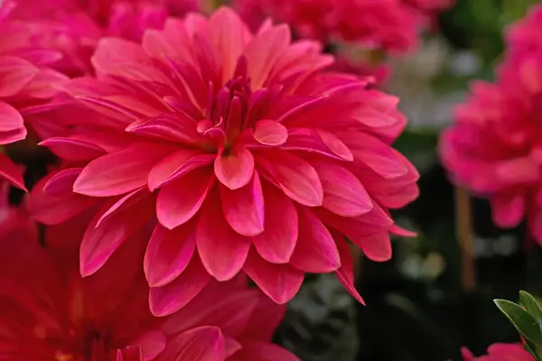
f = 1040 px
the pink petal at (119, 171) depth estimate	314 millimeters.
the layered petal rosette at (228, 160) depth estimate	327 millimeters.
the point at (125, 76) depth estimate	343 millimeters.
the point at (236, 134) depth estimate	344 millimeters.
